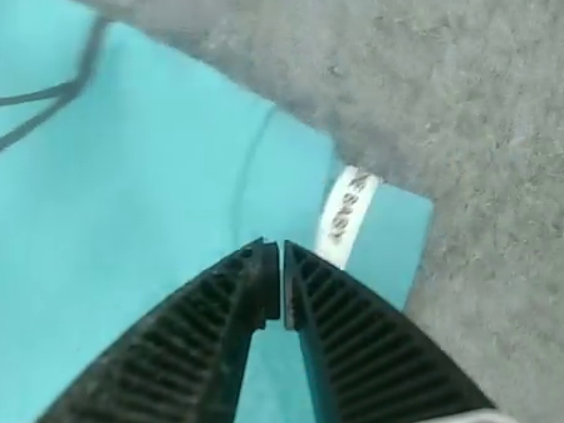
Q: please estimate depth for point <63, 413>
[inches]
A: Around 3.3 in.
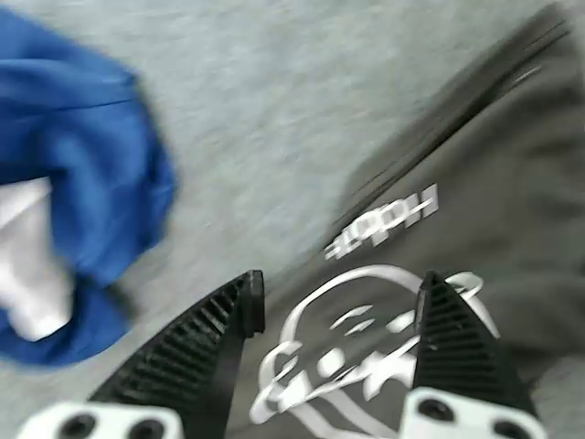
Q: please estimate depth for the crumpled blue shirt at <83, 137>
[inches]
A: Around 9.8 in.
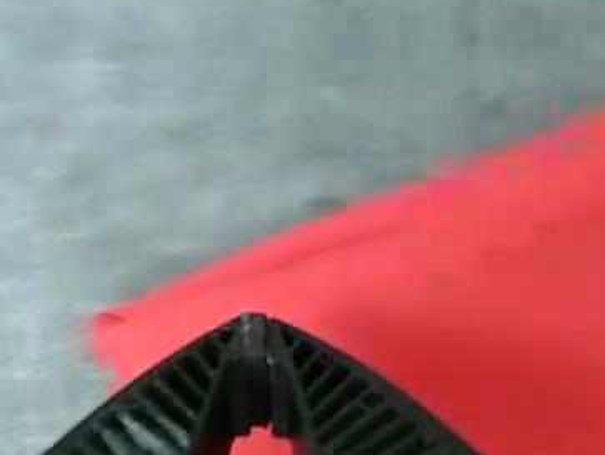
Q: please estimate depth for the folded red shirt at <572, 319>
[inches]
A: Around 6.4 in.
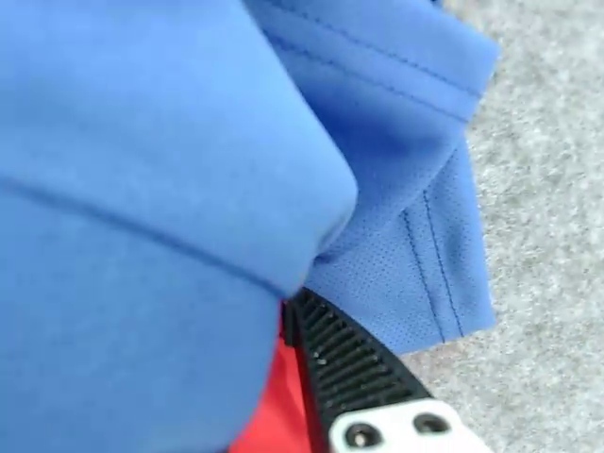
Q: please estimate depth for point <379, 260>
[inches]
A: Around 4.9 in.
